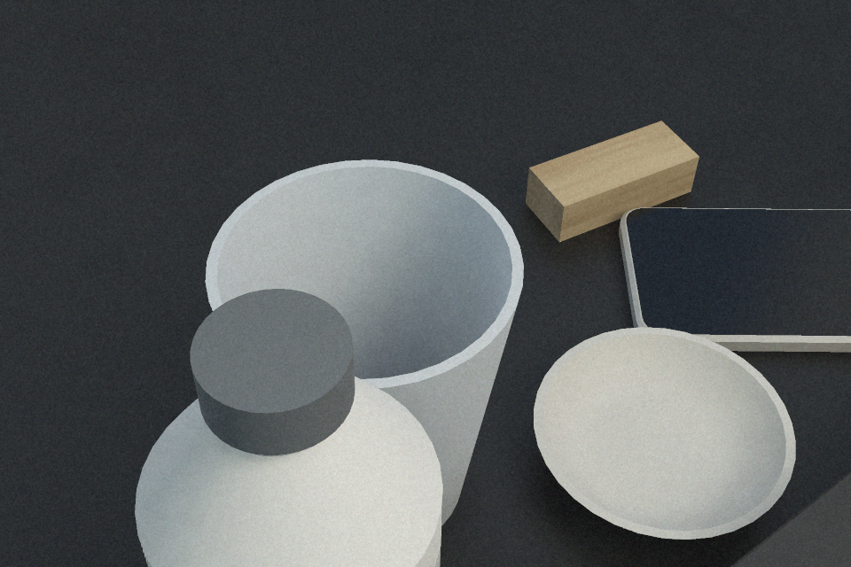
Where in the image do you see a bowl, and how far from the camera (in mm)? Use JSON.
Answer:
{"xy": [664, 433], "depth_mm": 385}

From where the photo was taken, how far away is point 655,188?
459 mm

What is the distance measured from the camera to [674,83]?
1.715 ft

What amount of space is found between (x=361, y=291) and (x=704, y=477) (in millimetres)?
126

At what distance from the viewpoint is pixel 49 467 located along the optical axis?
0.378 m

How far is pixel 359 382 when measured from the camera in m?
0.244

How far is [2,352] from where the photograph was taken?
41.1 centimetres

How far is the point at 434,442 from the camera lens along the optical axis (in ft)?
1.013

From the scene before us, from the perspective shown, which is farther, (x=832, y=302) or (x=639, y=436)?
(x=832, y=302)

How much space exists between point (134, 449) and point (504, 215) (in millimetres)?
172

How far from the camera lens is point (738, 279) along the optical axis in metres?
0.428

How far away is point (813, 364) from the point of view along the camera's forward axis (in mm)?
412

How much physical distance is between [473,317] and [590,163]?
13.7cm

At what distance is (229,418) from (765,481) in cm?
21.3

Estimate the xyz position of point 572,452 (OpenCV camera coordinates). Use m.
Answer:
(0.048, 0.055, 0.377)

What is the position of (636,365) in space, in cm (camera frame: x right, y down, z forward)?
(7.3, 2.8, 39.8)

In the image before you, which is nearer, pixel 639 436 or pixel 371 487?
pixel 371 487
